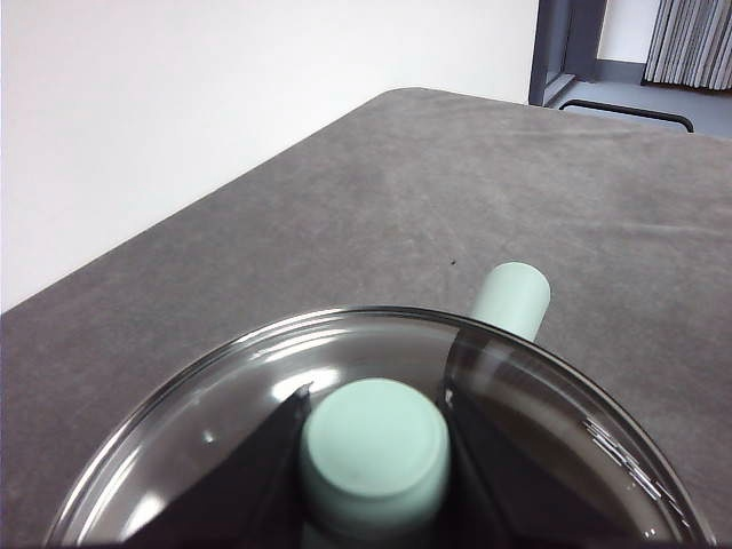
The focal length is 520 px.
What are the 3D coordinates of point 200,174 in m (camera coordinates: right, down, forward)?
(-0.184, -0.107, 0.552)

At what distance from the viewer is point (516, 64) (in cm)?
119.7

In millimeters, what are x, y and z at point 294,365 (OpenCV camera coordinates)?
(-27, 31, 176)

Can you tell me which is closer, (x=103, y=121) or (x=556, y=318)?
(x=556, y=318)

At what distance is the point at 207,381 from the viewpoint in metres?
0.16

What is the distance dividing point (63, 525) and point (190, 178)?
1.511 feet

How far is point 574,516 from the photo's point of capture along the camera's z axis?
7.1cm

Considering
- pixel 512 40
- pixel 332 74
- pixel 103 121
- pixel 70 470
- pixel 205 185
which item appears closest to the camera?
pixel 70 470

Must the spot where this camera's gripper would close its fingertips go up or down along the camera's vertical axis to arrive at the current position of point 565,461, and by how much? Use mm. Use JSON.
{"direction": "down", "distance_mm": 25}

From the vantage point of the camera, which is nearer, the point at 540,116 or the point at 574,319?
the point at 574,319

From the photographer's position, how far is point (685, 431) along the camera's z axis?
310 millimetres

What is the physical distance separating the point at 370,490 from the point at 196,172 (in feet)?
1.69

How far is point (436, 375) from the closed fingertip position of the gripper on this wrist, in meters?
0.05

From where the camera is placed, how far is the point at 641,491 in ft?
0.46

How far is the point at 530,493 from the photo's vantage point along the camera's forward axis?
7.6 cm

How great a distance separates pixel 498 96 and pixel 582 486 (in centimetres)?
113.6

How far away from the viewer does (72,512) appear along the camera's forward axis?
0.13 metres

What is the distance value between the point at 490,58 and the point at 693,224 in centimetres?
71.5

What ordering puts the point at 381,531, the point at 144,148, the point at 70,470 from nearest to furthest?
the point at 381,531 → the point at 70,470 → the point at 144,148

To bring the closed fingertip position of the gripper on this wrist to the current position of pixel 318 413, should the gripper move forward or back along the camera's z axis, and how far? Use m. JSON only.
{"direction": "back", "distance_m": 0.021}

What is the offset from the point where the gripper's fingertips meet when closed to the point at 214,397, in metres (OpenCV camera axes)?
(-0.051, 0.009, 0.039)

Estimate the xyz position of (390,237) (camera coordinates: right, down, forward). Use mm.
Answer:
(15, -36, 487)

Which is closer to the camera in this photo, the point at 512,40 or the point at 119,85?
the point at 119,85

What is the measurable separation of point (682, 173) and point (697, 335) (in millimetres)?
255

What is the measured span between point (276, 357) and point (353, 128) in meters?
0.56

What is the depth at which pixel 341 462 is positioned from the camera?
0.310 ft

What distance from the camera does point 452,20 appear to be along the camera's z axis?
0.89 meters
